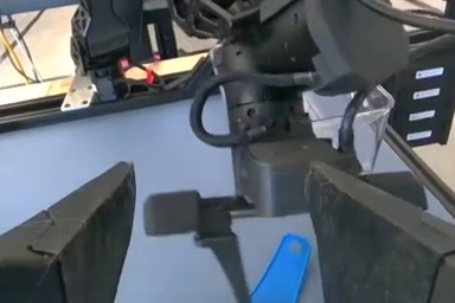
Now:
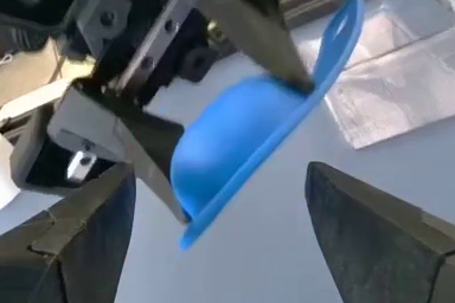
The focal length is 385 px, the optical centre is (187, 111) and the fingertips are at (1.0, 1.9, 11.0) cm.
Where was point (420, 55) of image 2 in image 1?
[323, 129]
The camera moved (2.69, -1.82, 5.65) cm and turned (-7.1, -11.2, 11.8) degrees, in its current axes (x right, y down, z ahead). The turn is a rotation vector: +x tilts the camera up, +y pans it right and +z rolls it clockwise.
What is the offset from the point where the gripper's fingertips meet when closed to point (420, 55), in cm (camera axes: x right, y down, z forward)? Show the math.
Same point in image 1: (323, 129)
Lens distortion: small, but the shift is too small to rely on once the turn is undone
Depth by eye ≈ 27.2 cm
Right of the camera = (x - centre x) × depth / focal length = (420 - 187) × 27.2 / 385 = 16.5 cm
Down from the camera = (y - centre y) × depth / focal length = (55 - 111) × 27.2 / 385 = -4.0 cm
From the fingertips = (right, down, depth) - fingertips = (16.5, -4.0, 27.2) - (1.0, 1.9, 11.0) = (15.5, -5.9, 16.2) cm
Is that point where the fingertips would close? no
